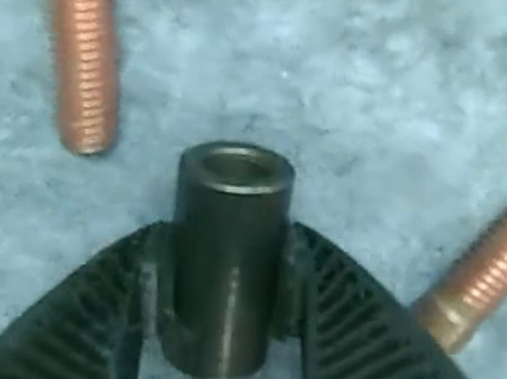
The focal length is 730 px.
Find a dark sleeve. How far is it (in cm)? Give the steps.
Pixel: (233, 199)
Edge pixels: (202, 377), (235, 142)
Size in pixels = sqrt((235 - 202)**2 + (377 - 142)**2) = 237 px
Real size ~ 3.5 cm
Distance = focal length * real size / size in pixels = 730 * 3.5 / 237 = 10.8 cm
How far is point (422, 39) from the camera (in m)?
0.111
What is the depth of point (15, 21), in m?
0.113
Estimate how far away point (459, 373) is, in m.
0.089
